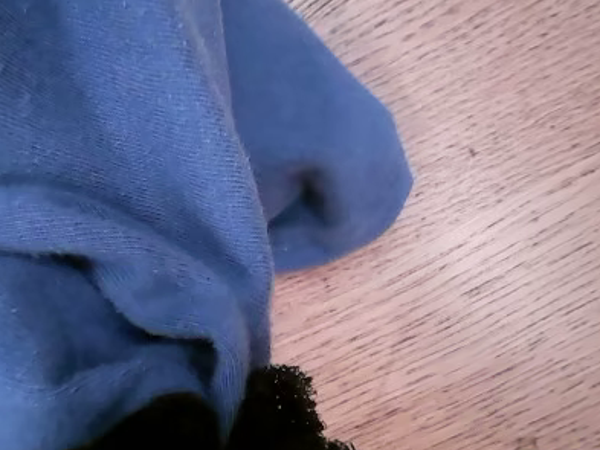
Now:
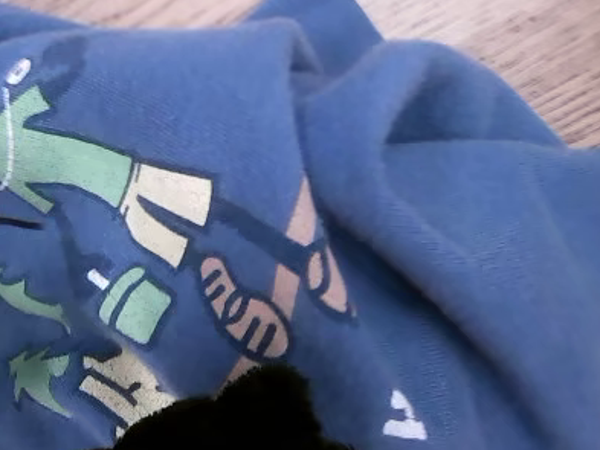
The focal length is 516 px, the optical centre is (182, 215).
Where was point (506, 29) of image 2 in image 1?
out of view
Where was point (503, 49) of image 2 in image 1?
out of view
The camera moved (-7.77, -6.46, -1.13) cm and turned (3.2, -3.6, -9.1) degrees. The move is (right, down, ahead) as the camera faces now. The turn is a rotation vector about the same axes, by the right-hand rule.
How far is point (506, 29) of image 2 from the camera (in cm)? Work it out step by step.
In image 1: out of view, so can't triangulate
Depth by eye ≈ 16.7 cm
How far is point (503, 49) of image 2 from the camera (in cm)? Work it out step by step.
In image 1: out of view, so can't triangulate
Depth by eye ≈ 16.8 cm
